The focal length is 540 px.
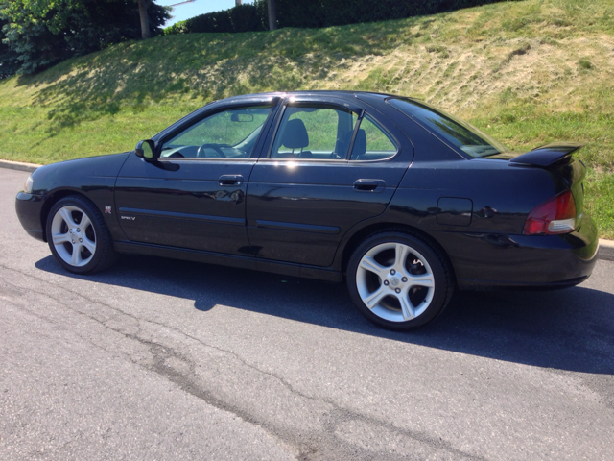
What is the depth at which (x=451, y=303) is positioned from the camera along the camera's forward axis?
4.25 metres

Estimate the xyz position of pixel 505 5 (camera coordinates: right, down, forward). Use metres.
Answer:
(5.75, -6.53, 15.59)

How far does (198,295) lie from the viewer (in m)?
4.49

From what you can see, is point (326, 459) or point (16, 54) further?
point (16, 54)

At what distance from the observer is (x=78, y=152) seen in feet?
44.9

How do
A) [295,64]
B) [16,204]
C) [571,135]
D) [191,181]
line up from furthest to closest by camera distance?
[295,64] → [571,135] → [16,204] → [191,181]

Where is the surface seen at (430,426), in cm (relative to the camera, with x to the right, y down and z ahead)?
(61, 97, 265)

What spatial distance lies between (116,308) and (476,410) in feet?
9.09

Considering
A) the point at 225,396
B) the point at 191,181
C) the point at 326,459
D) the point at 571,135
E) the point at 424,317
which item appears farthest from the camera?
the point at 571,135

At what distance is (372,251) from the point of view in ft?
12.3

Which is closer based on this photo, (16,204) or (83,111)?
(16,204)

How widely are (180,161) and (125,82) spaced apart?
18.0 meters

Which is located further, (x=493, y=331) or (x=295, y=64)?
(x=295, y=64)

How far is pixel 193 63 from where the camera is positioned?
65.9 ft

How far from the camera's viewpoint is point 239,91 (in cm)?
1711

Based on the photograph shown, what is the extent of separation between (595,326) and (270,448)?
2560mm

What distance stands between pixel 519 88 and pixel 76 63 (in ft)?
67.4

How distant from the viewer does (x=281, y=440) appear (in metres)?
2.56

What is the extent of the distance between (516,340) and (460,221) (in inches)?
35.6

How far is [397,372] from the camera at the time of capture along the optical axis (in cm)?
320

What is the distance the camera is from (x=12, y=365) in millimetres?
3279

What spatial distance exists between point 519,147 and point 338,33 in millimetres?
11302

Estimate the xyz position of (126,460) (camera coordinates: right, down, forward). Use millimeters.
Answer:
(-816, 1036, 2424)
